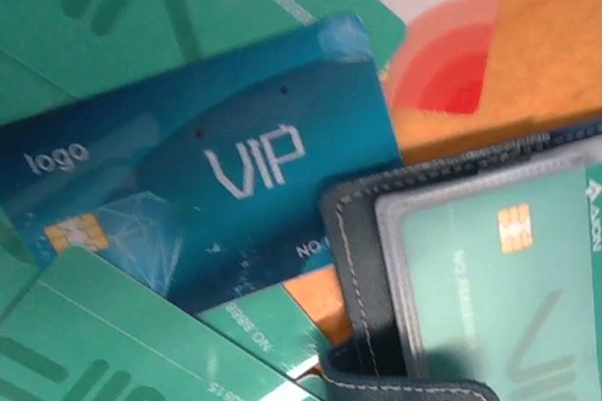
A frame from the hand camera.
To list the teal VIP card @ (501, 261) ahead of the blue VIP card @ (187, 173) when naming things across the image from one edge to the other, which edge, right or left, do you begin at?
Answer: right
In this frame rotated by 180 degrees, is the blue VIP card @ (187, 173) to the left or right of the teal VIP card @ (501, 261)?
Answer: right
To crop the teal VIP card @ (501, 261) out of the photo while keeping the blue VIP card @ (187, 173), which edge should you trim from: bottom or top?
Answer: bottom
